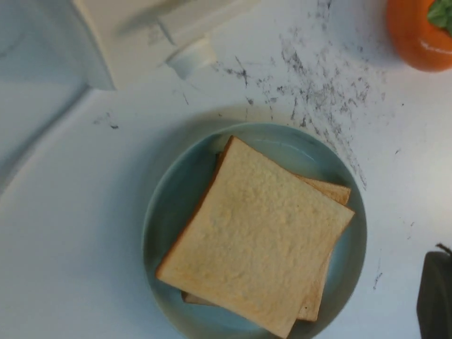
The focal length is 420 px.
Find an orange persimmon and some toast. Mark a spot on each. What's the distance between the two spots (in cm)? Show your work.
Orange persimmon: at (433, 47), depth ≈ 34.5 cm
Toast: at (245, 258), depth ≈ 31.9 cm
Difference across the image ≈ 22.3 cm
Depth difference = 34.5 − 31.9 = 2.6 cm
Straight-line distance = √(difference across the image² + depth difference²) = √(22.3² + 2.6²) = 22.5 cm
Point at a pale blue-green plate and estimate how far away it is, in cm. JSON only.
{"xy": [289, 146], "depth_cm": 35.8}
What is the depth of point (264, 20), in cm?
34.7
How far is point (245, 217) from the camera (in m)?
0.317
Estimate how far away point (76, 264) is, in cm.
31.1
